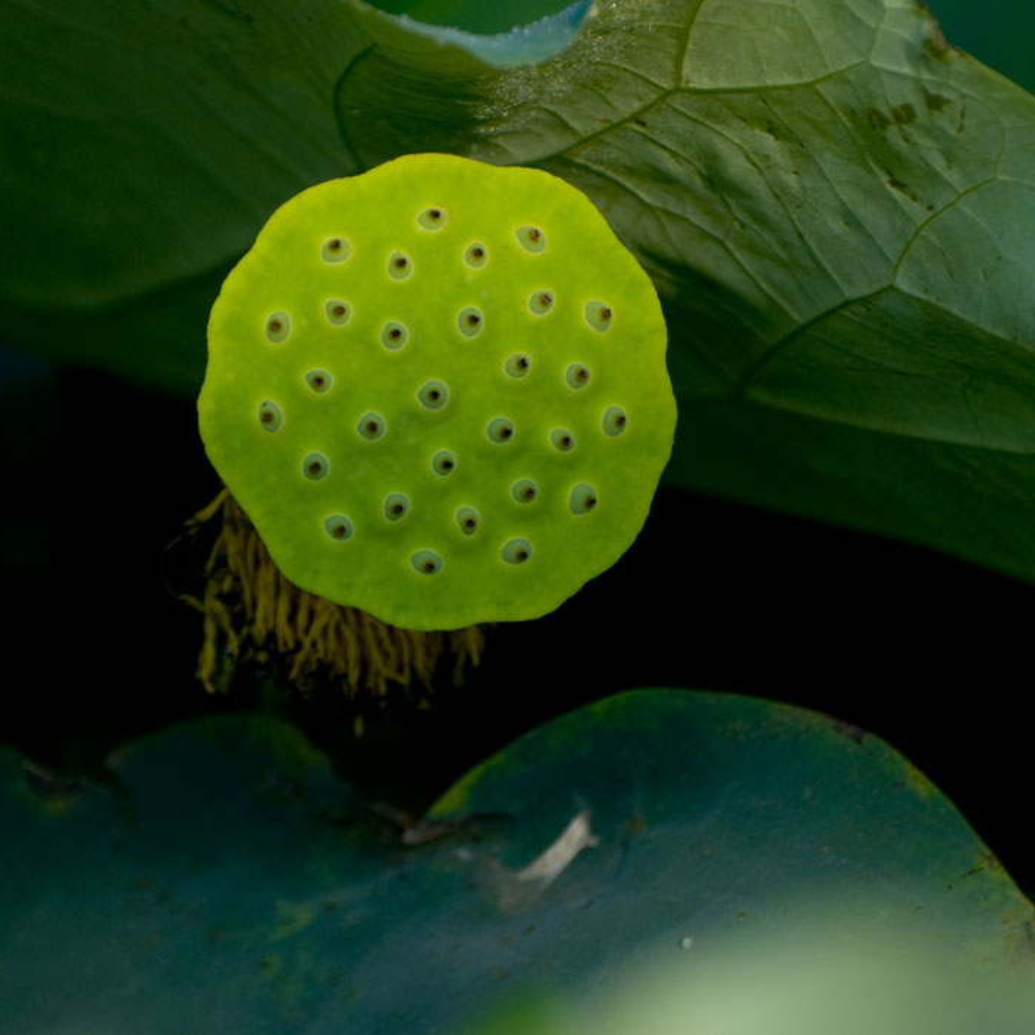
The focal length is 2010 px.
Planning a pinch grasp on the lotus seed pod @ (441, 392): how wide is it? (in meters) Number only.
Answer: 0.072
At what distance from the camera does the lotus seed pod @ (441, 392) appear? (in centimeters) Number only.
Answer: 29.9
